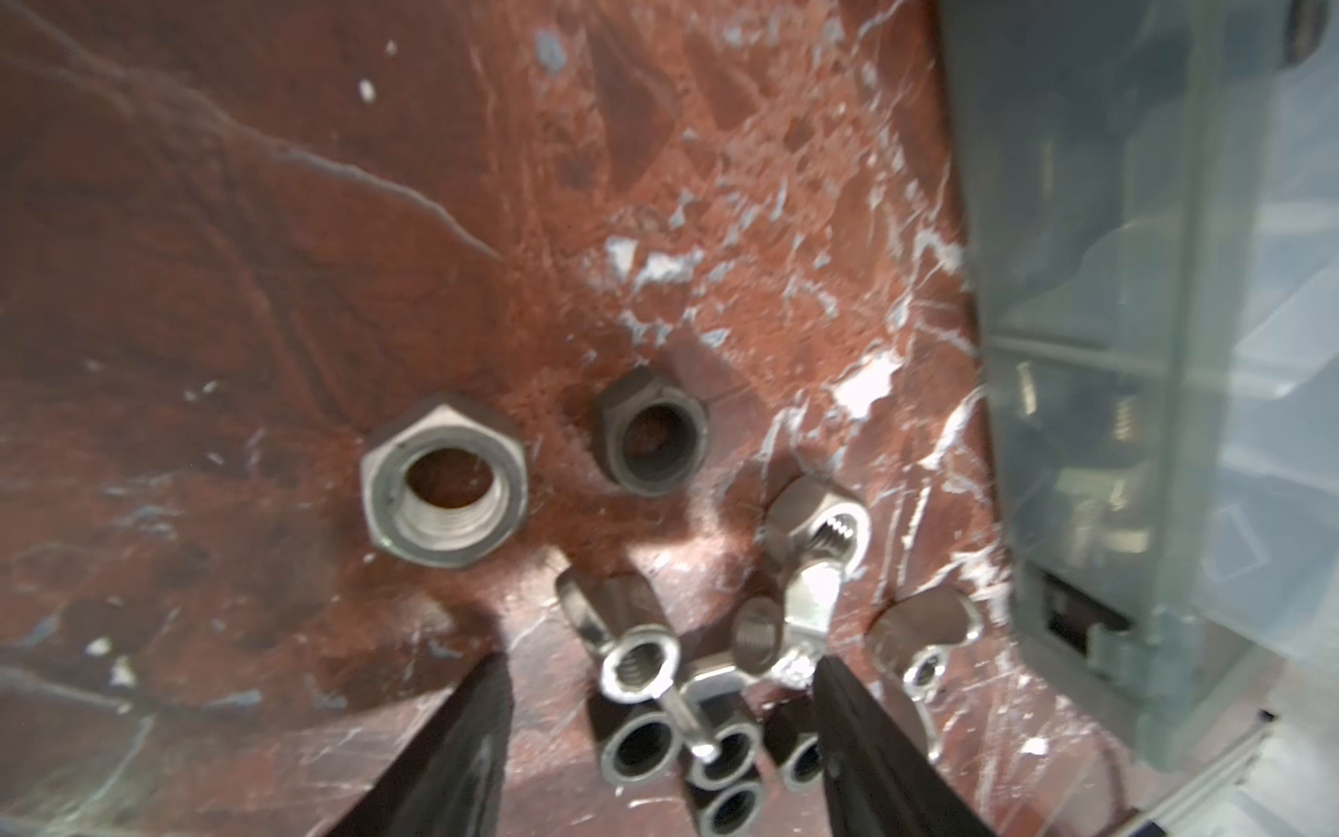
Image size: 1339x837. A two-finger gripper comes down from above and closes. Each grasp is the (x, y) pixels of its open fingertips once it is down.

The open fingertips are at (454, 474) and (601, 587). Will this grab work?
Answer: No

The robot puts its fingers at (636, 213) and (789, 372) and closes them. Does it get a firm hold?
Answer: No

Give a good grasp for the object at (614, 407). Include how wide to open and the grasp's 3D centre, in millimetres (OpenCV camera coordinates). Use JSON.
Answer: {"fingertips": [[541, 301], [713, 522]], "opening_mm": 60, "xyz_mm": [-5, 2, 95]}

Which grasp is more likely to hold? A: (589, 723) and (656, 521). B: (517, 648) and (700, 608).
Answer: B

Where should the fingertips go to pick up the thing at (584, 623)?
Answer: [[534, 674], [699, 579]]

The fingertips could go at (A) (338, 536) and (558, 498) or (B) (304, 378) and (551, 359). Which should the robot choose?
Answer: A

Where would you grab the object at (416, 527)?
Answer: [[424, 644], [479, 261]]

